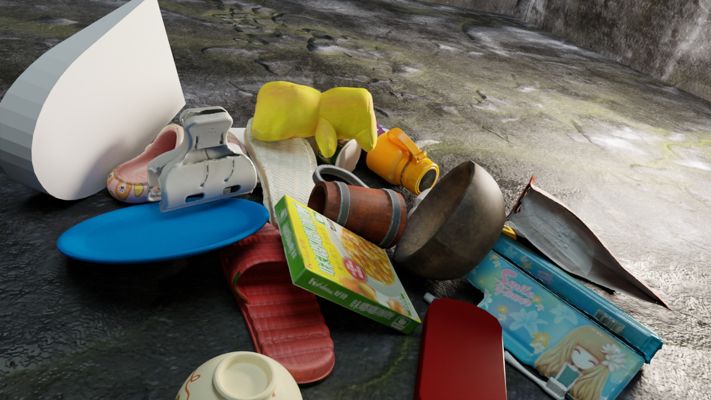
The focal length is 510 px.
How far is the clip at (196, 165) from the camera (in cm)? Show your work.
Edges: (147, 170), (256, 170)
Real size ~ 13.5 cm
Apparent size = 256 - 147 = 109 px
Distance from the camera = focal length * real size / apparent size = 510 * 13.5 / 109 = 63.2 cm
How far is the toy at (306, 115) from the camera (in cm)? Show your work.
Edges: (252, 117), (376, 129)
Real size ~ 19.3 cm
Apparent size = sqrt((376 - 252)**2 + (129 - 117)**2) = 125 px
Distance from the camera = focal length * real size / apparent size = 510 * 19.3 / 125 = 78.7 cm
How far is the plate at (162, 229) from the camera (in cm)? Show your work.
Edges: (56, 244), (269, 217)
Real size ~ 24.4 cm
Apparent size = sqrt((269 - 56)**2 + (244 - 217)**2) = 215 px
Distance from the camera = focal length * real size / apparent size = 510 * 24.4 / 215 = 57.9 cm
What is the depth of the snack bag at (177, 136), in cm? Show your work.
Edges: (145, 148), (244, 145)
Real size ~ 16.7 cm
Apparent size = sqrt((244 - 145)**2 + (148 - 145)**2) = 99 px
Distance from the camera = focal length * real size / apparent size = 510 * 16.7 / 99 = 86.0 cm
